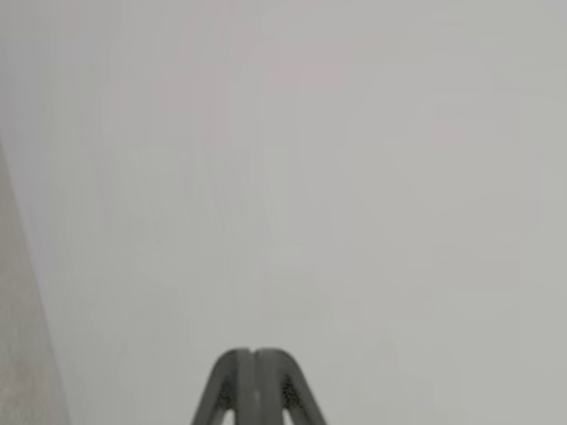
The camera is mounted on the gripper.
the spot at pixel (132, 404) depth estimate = 0.754 m.
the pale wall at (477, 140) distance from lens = 0.598 m.
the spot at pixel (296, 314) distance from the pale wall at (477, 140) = 0.248 m.
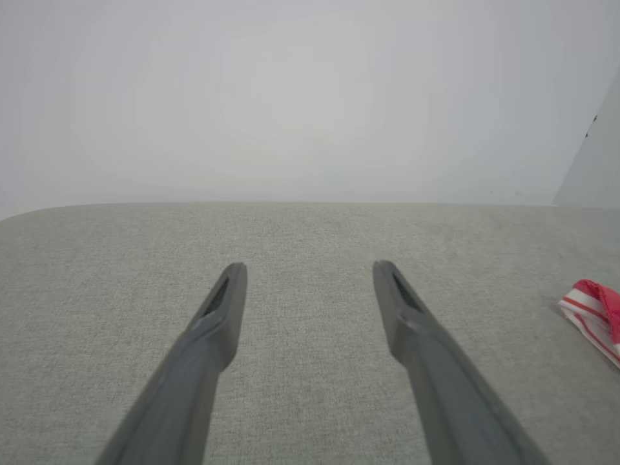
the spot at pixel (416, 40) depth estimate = 0.503 m.
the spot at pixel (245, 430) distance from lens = 0.188 m.
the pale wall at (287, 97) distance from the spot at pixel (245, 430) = 0.471 m.
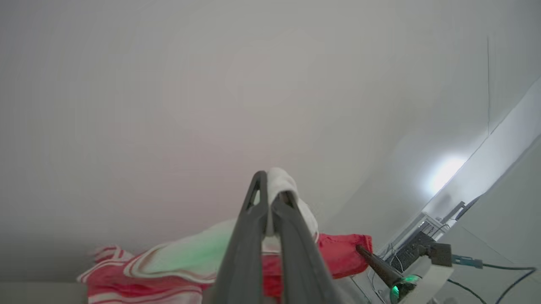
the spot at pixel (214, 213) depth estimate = 0.426 m.
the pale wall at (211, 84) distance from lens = 0.308 m.
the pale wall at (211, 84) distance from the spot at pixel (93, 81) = 0.143 m.
